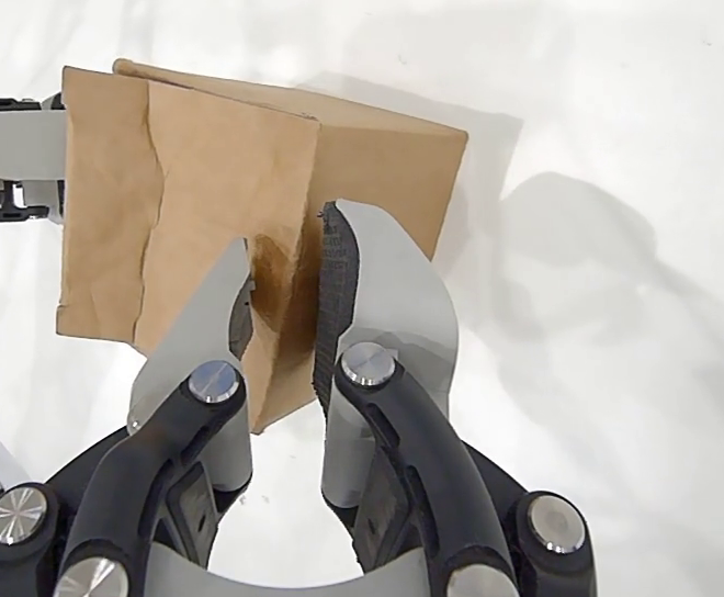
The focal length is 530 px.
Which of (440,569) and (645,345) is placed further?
(645,345)

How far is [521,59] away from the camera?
15.3cm

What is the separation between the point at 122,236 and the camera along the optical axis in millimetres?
140

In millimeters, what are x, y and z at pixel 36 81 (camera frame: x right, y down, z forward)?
(-221, -144, 320)

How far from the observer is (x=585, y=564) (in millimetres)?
71

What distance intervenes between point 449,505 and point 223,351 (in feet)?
0.154

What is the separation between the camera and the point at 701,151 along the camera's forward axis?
13.4cm

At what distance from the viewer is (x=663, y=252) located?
14.5cm

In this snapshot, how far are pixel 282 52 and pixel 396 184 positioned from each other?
103 millimetres

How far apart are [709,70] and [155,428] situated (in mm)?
149

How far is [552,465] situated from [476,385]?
33 mm

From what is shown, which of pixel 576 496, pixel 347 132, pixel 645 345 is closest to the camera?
pixel 347 132

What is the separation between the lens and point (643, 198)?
14.4 cm

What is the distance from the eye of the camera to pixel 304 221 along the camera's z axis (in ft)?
0.365

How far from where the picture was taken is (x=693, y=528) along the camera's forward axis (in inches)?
6.18

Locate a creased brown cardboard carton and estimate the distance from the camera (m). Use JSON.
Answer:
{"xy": [153, 191], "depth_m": 0.138}

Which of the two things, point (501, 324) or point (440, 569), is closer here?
point (440, 569)

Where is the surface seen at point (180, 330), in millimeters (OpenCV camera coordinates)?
(-35, 6, 97)
